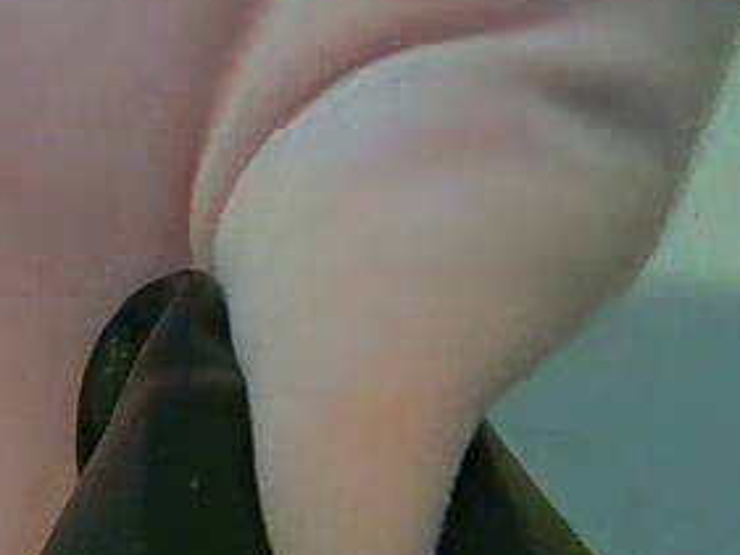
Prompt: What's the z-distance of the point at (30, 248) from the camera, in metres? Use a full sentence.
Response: The range from the camera to the point at (30, 248) is 0.101 metres.

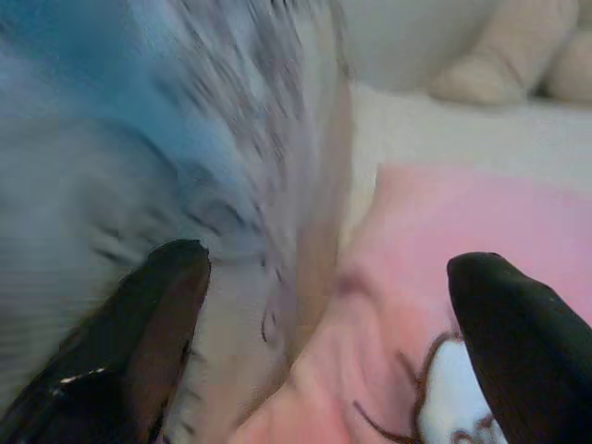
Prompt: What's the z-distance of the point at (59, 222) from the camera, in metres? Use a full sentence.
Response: The range from the camera to the point at (59, 222) is 0.078 metres.

